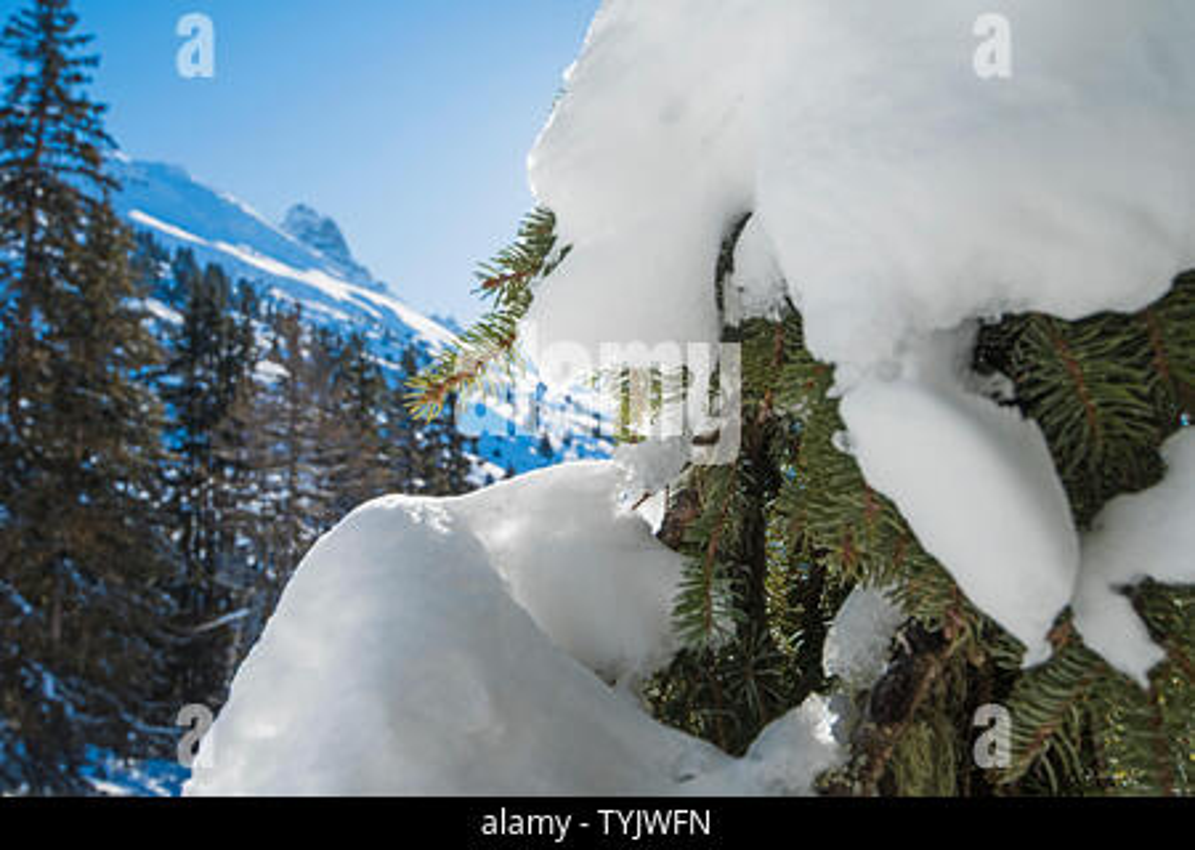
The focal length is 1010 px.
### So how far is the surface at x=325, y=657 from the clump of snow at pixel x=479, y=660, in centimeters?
The straight-line distance between the surface at x=325, y=657 and the clump of snow at pixel x=479, y=660 is 11.0 centimeters.

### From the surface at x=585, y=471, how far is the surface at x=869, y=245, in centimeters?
As the crow flies, the surface at x=585, y=471 to the surface at x=869, y=245 is 26.0 centimeters.

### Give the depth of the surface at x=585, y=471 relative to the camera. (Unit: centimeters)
The camera depth at the surface at x=585, y=471 is 73.3 centimeters.

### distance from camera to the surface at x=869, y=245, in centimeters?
In camera coordinates, the surface at x=869, y=245 has a depth of 71.8 centimeters.

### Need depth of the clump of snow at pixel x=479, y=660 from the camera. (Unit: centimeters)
From the viewpoint of this photo, the clump of snow at pixel x=479, y=660 is 72.2 centimeters away.

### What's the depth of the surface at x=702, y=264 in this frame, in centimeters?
The estimated depth of the surface at x=702, y=264 from the camera is 72.5 centimeters.

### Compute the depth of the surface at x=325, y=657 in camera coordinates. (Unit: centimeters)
The surface at x=325, y=657 has a depth from the camera of 72.1 centimeters.

